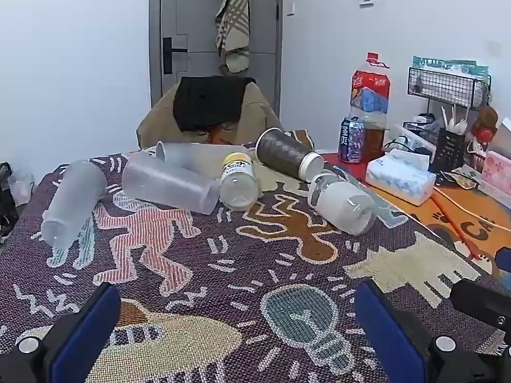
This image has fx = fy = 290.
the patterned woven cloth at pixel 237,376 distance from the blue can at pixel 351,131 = 632 millimeters
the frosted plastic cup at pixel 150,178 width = 70 millimeters
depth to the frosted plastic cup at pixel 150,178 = 475 millimeters
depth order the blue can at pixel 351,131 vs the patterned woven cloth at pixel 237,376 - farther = The blue can
